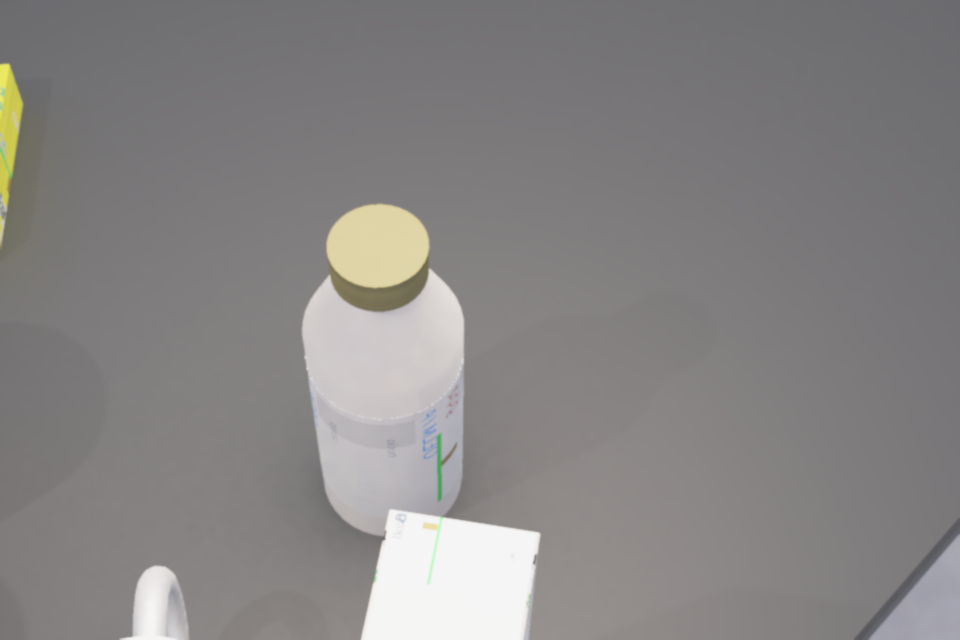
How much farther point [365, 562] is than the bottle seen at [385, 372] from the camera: 8.3 cm.
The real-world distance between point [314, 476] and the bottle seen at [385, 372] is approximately 11.5 cm.
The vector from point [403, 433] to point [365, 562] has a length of 7.8 cm.
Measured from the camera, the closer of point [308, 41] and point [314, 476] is point [314, 476].
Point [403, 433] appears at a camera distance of 51.0 cm.
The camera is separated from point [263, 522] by 57.5 cm.
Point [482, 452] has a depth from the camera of 59.2 cm.
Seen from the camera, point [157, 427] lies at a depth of 59.6 cm.
